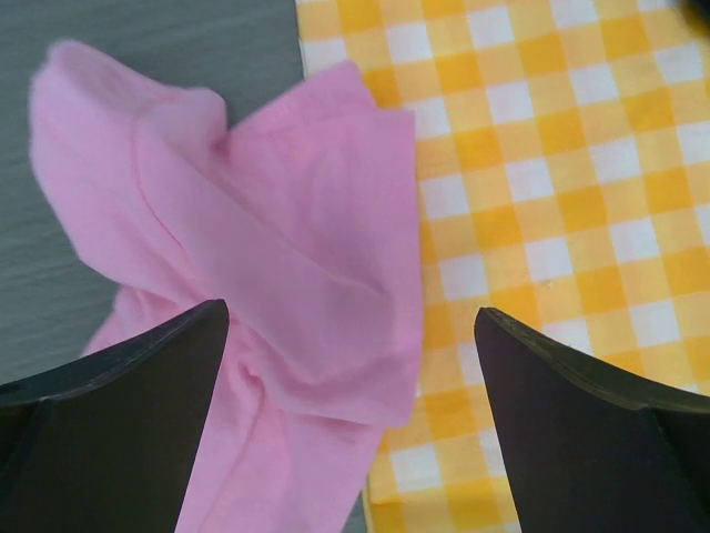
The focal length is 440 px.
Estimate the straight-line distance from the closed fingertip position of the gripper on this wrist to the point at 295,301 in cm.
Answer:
10.9

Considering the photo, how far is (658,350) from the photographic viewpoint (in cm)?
25.1

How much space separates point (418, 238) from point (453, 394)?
9.4 cm

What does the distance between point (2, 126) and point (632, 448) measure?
1.191 ft

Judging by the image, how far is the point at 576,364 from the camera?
9.3 centimetres

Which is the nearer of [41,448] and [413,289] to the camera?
[41,448]

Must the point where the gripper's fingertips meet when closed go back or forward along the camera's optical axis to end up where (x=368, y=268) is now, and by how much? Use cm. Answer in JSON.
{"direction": "forward", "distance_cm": 10.9}

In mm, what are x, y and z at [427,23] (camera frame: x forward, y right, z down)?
(270, 44, -152)

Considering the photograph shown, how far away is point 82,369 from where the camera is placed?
0.285 feet

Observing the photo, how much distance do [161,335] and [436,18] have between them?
25.6 cm

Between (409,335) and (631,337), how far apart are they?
13.0cm

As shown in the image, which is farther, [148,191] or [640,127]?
[640,127]

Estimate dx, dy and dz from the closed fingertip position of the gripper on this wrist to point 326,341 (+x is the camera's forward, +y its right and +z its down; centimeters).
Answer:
(10.3, -1.5, 2.6)

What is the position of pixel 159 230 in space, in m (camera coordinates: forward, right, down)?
(0.225, -0.103, -0.018)

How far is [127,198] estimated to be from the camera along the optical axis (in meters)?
0.219

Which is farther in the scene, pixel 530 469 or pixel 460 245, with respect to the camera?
pixel 460 245

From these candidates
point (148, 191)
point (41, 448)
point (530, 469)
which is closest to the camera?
point (41, 448)

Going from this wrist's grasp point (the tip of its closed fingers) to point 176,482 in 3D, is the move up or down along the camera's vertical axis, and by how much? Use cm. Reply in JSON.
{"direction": "down", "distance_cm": 3.8}

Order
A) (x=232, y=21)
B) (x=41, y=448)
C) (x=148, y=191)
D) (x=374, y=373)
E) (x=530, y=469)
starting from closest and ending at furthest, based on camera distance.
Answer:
(x=41, y=448)
(x=530, y=469)
(x=148, y=191)
(x=374, y=373)
(x=232, y=21)

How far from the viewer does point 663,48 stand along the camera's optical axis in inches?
10.38

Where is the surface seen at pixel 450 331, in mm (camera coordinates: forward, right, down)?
(256, 55, 39)

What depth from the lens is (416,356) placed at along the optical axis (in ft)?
0.828

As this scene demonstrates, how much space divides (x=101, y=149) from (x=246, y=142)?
8.2cm

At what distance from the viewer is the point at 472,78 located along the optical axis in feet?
0.875

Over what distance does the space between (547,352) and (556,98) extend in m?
0.218

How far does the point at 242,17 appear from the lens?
27.8cm

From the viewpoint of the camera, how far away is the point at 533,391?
0.103 m
